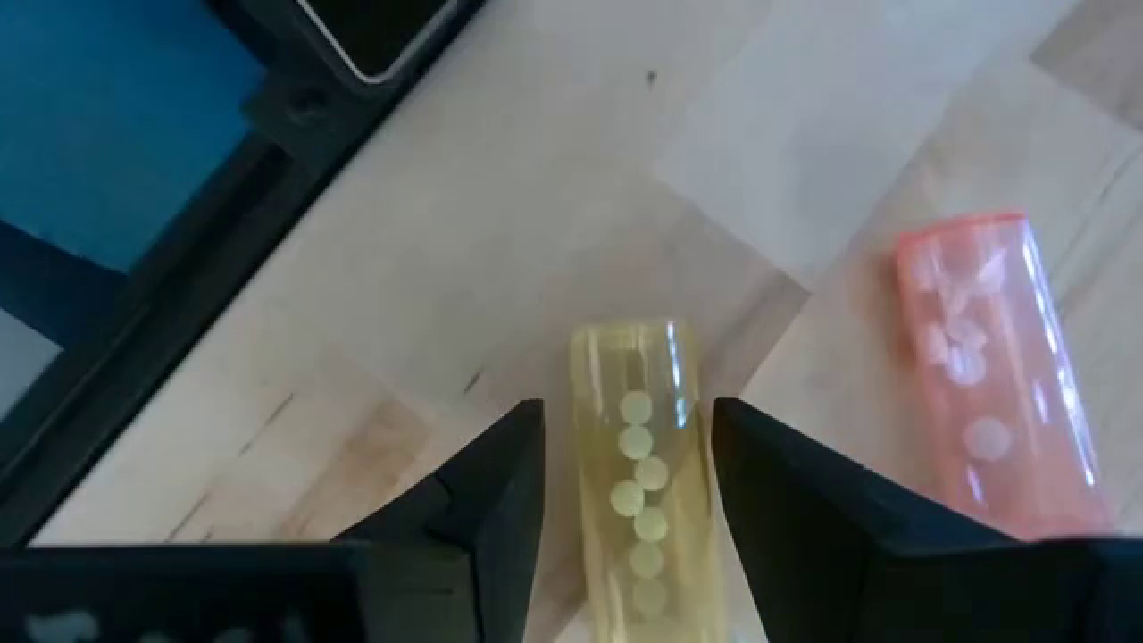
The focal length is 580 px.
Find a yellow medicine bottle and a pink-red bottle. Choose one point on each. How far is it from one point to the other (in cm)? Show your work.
Yellow medicine bottle: pixel (634, 468), depth ≈ 11.2 cm
Pink-red bottle: pixel (974, 377), depth ≈ 11.4 cm
Difference across the image ≈ 7.0 cm
Depth difference = 11.4 - 11.2 = 0.2 cm
Total distance = √(difference across the image² + depth difference²) = √(7.0² + 0.2²) = 7.0 cm
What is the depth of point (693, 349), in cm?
11.9
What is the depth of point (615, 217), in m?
0.123
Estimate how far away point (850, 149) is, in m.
0.124
